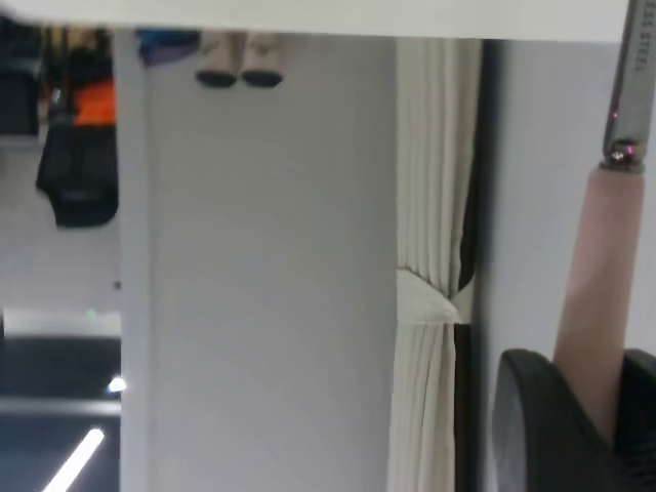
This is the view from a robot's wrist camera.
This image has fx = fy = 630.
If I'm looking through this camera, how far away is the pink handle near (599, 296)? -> 4.3 inches.
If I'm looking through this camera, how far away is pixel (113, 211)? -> 112.3 inches.
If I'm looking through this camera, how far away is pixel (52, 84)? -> 105.7 inches.
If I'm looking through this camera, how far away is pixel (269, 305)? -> 56.7 inches.
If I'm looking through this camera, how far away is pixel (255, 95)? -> 54.3 inches.
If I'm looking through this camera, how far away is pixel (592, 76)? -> 27.8 inches.
